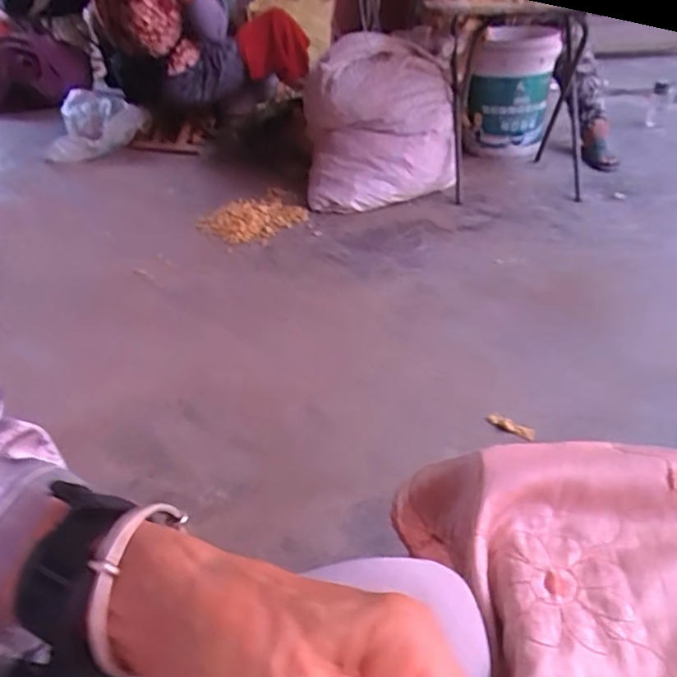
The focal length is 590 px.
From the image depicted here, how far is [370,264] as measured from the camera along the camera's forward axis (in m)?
1.394

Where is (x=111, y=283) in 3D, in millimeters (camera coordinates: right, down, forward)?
(-507, -122, 1327)

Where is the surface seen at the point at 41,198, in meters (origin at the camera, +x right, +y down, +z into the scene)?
(-0.922, -0.435, 1.845)

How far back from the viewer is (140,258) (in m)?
1.479

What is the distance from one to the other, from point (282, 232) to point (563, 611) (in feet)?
4.350

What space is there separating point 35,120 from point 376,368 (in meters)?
1.919

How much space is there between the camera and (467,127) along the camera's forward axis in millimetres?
1975

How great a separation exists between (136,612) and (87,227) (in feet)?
5.682

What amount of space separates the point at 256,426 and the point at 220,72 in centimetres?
141.6

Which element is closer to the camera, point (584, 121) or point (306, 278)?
point (306, 278)

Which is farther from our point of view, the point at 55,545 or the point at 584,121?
the point at 584,121

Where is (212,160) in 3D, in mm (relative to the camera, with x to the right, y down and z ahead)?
(-426, -600, 2007)

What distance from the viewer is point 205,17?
5.752ft

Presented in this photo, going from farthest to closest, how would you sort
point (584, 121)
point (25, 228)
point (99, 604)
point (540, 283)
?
1. point (584, 121)
2. point (25, 228)
3. point (540, 283)
4. point (99, 604)

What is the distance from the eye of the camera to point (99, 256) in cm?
155.2

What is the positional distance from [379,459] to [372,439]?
0.039 m

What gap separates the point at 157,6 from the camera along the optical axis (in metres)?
1.687

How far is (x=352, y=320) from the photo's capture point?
1.226 meters

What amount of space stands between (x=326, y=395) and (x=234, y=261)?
543mm

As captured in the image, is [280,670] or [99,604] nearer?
[280,670]

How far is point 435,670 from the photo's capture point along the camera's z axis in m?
0.154

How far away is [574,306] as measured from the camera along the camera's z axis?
4.108ft

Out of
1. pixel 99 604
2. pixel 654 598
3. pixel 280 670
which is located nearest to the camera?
pixel 280 670
